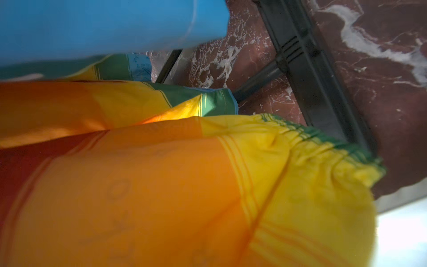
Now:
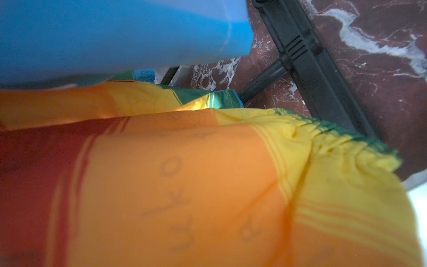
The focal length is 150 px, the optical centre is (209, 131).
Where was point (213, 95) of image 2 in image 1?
[205, 95]
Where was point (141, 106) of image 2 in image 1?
[127, 111]
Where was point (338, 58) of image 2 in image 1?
[338, 60]
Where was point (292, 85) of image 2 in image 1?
[289, 86]
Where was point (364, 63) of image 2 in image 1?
[364, 68]
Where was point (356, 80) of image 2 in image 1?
[354, 85]
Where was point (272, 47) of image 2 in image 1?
[270, 43]
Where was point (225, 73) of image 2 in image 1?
[222, 68]
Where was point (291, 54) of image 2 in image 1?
[286, 55]
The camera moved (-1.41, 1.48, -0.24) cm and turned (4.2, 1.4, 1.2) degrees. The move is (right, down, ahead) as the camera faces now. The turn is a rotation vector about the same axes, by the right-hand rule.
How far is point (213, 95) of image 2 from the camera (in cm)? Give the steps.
Match in image 1: (205, 95)
Lens distortion: small
Corrected for the turn = (205, 95) rotated by (-4.2, -1.4, -1.2) degrees = (201, 107)
Parallax in x = 201 − 213 = -12 px
Pixels from centre = 201 − 209 = -8 px
Depth = (focal length × move right − pixels from centre × move ahead) ÷ parallax = (150 × (-1.41) − (-8) × (-0.24)) ÷ (-12) = (-211.5 − 1.92) ÷ (-12) = -213.42 ÷ (-12) = 17.8 cm
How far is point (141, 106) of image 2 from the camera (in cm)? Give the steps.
Match in image 1: (127, 111)
Lens distortion: small
Corrected for the turn = (127, 111) rotated by (-4.2, -1.4, -1.2) degrees = (122, 124)
Parallax in x = 122 − 141 = -19 px
Pixels from centre = 122 − 209 = -87 px
Depth = (focal length × move right − pixels from centre × move ahead) ÷ parallax = (150 × (-1.41) − (-87) × (-0.24)) ÷ (-19) = (-211.5 − 20.88) ÷ (-19) = -232.38 ÷ (-19) = 12.2 cm
